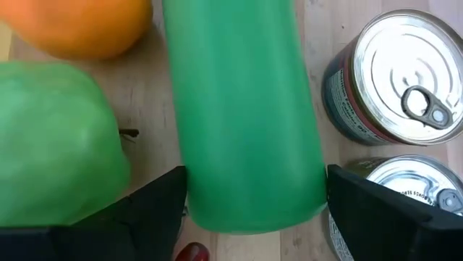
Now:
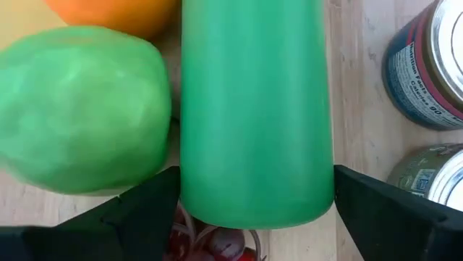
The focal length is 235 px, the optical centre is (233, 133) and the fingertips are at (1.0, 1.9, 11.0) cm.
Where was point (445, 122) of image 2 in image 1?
[370, 139]
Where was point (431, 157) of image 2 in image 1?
[359, 170]
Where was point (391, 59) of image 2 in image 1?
[327, 81]
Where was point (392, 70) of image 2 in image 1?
[328, 91]
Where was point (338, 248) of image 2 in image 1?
[281, 256]
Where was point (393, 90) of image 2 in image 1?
[330, 109]
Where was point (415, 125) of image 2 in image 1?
[350, 141]
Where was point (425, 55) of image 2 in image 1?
[350, 81]
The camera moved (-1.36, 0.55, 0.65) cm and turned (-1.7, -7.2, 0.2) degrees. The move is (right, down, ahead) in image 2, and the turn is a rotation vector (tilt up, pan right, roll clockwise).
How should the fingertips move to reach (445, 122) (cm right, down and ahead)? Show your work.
Same point in image 1: (370, 139)
Lens distortion: small
With the camera's turn undone = (370, 139) rotated by (1.7, 7.2, -0.2) degrees = (413, 132)
Parallax in x = 413 - 445 = -32 px
Pixels from centre = 413 - 233 = 180 px
Depth = (focal length * move right - pixels from centre * move ahead) / parallax = (235 * (-1.36) - 180 * 0.65) / (-32) = (-319.6 - 117) / (-32) = -436.6 / (-32) = 13.6 cm
Right of the camera ≈ 12.4 cm
Down from the camera ≈ -0.7 cm
From the fingertips = (right, down, depth) - fingertips = (12.4, -0.7, 13.6) - (1.0, 1.9, 11.0) = (11.4, -2.6, 2.6) cm
Between the fingers? no
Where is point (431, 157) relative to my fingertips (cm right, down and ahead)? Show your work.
Same point in image 1: (359, 170)
Lens distortion: small
With the camera's turn undone = (359, 170) rotated by (1.7, 7.2, -0.2) degrees = (399, 165)
Parallax in x = 399 - 431 = -32 px
Pixels from centre = 399 - 233 = 166 px
Depth = (focal length * move right - pixels from centre * move ahead) / parallax = (235 * (-1.36) - 166 * 0.65) / (-32) = (-319.6 - 107.9) / (-32) = -427.5 / (-32) = 13.4 cm
Right of the camera ≈ 11.5 cm
Down from the camera ≈ 1.4 cm
From the fingertips = (right, down, depth) - fingertips = (11.5, 1.4, 13.4) - (1.0, 1.9, 11.0) = (10.5, -0.5, 2.4) cm
Between the fingers? no
